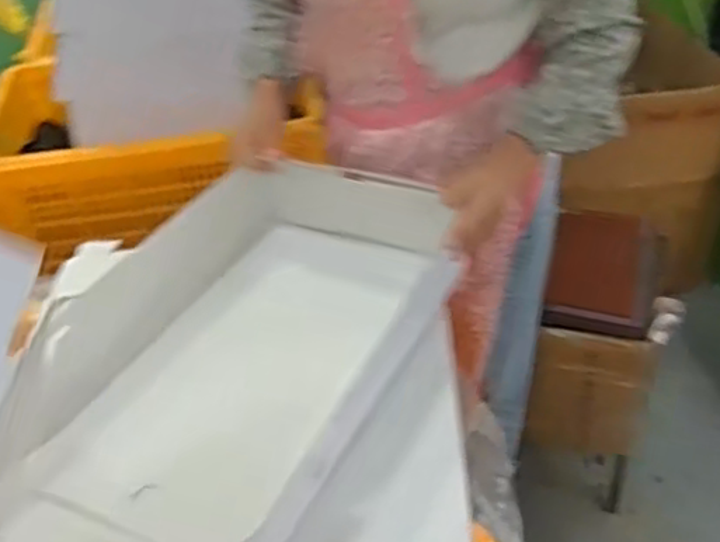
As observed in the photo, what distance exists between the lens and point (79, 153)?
1537mm

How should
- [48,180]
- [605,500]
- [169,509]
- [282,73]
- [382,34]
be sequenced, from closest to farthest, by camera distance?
[169,509], [382,34], [282,73], [48,180], [605,500]

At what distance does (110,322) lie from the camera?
1022 millimetres

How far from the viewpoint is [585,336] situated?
153.7 centimetres

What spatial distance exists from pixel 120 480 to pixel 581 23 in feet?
2.448

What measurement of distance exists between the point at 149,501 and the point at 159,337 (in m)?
0.258

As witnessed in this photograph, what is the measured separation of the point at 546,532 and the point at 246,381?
0.880 meters

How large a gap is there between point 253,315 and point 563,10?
1.747 ft

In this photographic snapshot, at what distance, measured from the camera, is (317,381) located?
997 millimetres

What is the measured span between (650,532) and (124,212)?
120.6 centimetres

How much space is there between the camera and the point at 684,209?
205.6 cm

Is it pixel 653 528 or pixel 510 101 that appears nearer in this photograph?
pixel 510 101

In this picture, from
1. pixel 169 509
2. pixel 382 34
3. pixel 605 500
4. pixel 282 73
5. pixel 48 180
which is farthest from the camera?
pixel 605 500

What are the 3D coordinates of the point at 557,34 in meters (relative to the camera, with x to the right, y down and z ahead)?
(0.243, -0.290, 1.081)

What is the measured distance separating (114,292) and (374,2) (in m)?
0.467

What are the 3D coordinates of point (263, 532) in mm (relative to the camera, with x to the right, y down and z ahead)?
(-93, 251, 830)

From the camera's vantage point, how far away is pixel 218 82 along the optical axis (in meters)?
1.532

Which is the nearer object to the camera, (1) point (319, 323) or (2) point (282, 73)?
(1) point (319, 323)

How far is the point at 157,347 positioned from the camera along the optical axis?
1.067 m

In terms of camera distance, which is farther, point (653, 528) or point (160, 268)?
point (653, 528)

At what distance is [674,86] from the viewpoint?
2181 mm

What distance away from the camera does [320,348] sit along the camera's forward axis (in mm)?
1035

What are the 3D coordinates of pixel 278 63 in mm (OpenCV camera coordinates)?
(-118, -299, 1266)
